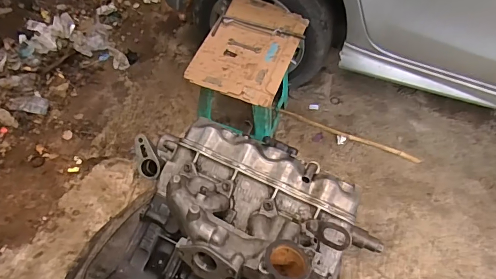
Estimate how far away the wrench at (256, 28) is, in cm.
131.4
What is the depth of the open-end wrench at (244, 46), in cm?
127.1
